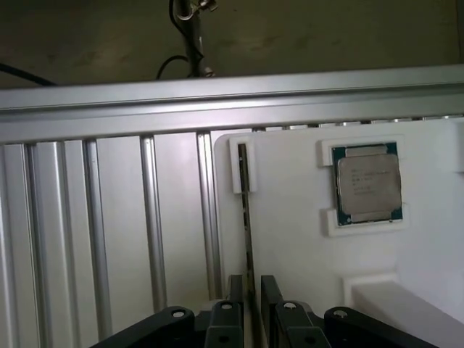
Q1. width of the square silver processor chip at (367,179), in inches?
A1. 1.7 inches

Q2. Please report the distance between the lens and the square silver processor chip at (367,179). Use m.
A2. 0.186 metres

